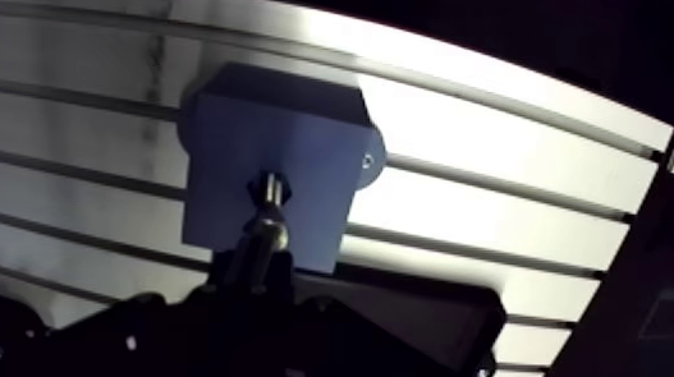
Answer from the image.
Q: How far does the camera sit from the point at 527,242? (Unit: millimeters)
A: approximately 311 millimeters
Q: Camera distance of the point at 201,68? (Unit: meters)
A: approximately 0.258 meters
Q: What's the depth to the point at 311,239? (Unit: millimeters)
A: approximately 226 millimeters
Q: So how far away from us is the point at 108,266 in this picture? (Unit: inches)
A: approximately 12.3 inches
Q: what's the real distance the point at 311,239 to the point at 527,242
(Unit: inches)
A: approximately 6.5 inches
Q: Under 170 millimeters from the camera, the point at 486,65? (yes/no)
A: no
